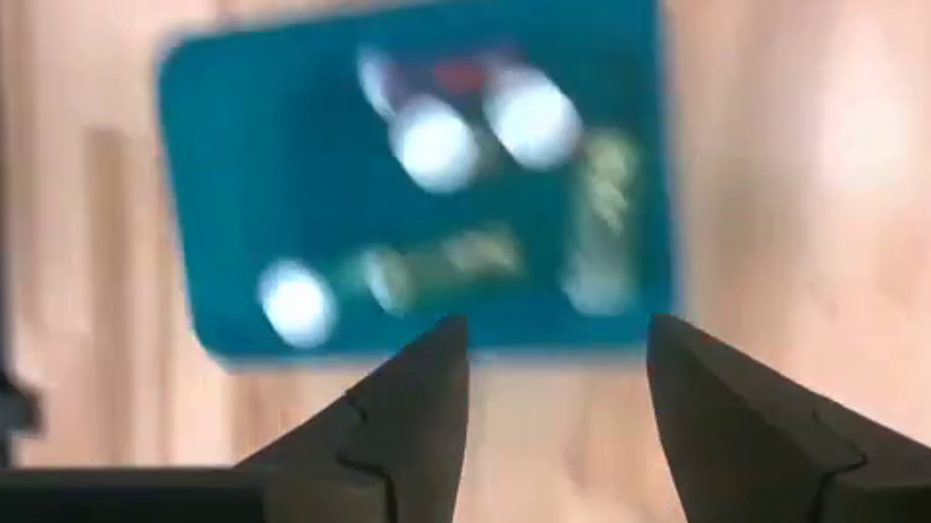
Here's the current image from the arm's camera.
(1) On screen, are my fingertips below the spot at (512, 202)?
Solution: Yes.
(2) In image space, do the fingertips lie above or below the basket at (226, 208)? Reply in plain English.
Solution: In the picture, the fingertips are below the basket at (226, 208).
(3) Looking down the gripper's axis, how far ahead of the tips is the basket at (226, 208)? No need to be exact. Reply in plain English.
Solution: The axial distance from the jaws to the basket at (226, 208) is 183mm.
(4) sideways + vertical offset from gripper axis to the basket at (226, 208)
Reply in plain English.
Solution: The alignment correction needed for the basket at (226, 208) in gripper coordinates is 138mm to the left and 38mm down.
